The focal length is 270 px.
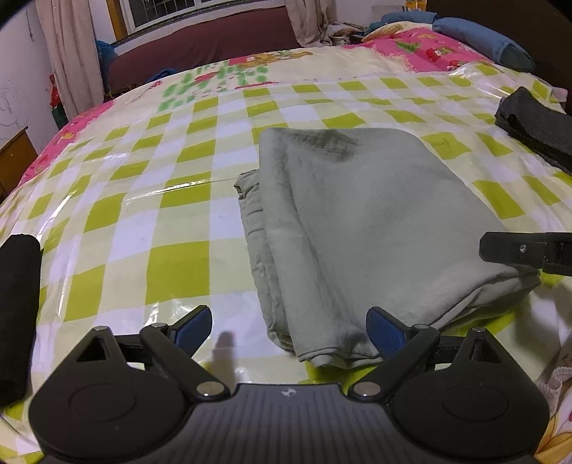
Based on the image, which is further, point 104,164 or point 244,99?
point 244,99

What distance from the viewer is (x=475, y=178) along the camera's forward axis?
9.25 inches

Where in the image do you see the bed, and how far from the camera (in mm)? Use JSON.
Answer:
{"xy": [172, 257], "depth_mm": 203}

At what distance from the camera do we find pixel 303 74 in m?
0.578

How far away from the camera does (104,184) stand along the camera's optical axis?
0.307 m

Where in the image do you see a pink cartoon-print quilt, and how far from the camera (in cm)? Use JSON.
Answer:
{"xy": [422, 46], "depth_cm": 59.2}

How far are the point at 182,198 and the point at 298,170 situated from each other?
0.429 ft

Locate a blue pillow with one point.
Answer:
(483, 39)

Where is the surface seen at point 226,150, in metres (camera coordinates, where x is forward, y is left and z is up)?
(0.327, 0.082, 0.128)

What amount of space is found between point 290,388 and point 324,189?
0.154m

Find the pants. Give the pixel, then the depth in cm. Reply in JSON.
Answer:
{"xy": [358, 228], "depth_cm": 17.5}

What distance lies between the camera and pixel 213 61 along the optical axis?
157.7 centimetres

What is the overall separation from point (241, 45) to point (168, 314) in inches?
82.12

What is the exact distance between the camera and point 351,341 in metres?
0.129

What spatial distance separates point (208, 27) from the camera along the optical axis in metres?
1.414

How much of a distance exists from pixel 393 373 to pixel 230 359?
4.09 inches

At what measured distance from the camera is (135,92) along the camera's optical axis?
0.834 m

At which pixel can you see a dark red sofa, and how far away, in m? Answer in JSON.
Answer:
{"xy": [200, 46], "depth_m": 1.489}

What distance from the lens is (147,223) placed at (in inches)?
9.20

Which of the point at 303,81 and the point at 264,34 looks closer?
the point at 303,81

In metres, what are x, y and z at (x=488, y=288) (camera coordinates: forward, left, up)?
(0.124, -0.118, -0.024)

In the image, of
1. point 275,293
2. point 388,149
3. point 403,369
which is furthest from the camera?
point 388,149
